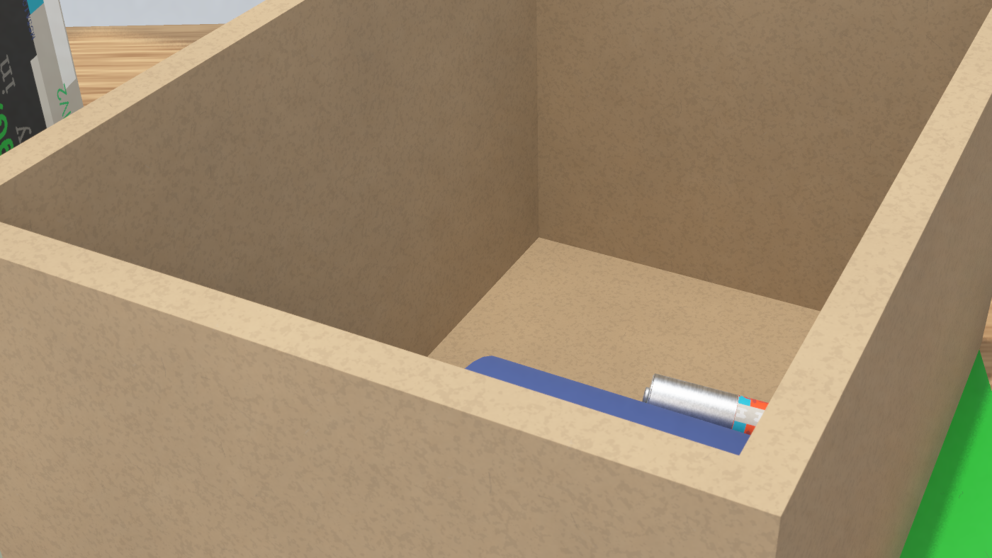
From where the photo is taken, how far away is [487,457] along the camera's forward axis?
22.9 centimetres

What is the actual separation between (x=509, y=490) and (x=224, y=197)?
0.172 m

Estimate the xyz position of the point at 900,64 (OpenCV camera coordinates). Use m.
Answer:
(0.142, -0.076, 0.462)

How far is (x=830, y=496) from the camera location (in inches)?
9.73

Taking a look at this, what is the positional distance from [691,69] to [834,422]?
0.294 m

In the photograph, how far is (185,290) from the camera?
0.259 metres

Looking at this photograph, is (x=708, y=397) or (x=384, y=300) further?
(x=384, y=300)

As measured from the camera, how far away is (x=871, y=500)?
30.9 centimetres

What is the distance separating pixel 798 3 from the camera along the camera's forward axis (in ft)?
1.535

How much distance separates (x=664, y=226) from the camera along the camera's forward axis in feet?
1.793

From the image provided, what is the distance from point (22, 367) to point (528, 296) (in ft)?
0.926

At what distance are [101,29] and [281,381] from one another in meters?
0.611

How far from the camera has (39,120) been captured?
371mm

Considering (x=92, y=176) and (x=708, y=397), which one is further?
(x=708, y=397)

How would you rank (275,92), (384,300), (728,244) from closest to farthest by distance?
(275,92) → (384,300) → (728,244)

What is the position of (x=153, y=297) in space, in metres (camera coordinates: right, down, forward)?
(-0.067, 0.004, 0.258)

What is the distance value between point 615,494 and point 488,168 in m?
0.312

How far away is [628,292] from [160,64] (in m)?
0.253

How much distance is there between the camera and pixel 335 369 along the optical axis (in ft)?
0.778

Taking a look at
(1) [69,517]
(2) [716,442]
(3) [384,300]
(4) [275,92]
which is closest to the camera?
(1) [69,517]

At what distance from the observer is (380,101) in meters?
0.433

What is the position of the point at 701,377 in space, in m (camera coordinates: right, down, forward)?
(0.078, 0.037, 0.498)

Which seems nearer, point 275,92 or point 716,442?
point 716,442
